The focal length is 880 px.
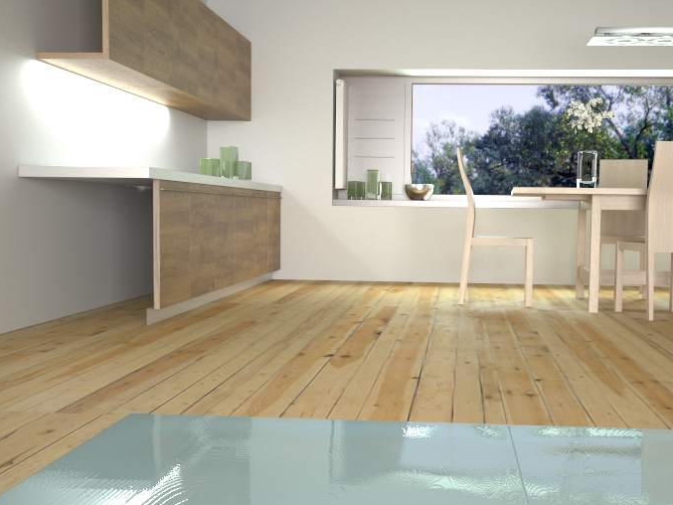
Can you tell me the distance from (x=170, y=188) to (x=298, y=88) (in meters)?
3.06

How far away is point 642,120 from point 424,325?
397 cm

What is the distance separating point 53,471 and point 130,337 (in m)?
2.14

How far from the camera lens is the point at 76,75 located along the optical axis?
16.6 ft

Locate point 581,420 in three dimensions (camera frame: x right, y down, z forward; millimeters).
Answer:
(716, 494, 2531)

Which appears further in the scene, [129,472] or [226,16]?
[226,16]

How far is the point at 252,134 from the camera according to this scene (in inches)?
299

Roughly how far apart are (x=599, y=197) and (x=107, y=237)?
3016 millimetres

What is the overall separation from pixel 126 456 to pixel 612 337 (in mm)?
2779

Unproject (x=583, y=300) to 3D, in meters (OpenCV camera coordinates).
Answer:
(1.71, 0.33, 6.00)

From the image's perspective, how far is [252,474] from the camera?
6.63 ft

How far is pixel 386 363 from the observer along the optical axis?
138 inches

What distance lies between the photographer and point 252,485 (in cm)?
194

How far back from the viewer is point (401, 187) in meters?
7.81

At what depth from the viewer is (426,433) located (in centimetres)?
239

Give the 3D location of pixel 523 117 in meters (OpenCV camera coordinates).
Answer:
(1.65, -1.19, 7.70)

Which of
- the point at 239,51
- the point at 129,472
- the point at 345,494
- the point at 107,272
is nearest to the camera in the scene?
the point at 345,494

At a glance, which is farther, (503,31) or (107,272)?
(503,31)

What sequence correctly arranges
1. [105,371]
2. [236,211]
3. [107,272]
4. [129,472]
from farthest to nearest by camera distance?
[236,211] > [107,272] > [105,371] > [129,472]

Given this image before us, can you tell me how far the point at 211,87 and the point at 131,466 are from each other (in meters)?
4.62

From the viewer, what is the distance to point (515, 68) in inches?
286

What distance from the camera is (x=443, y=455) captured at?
2.17 m
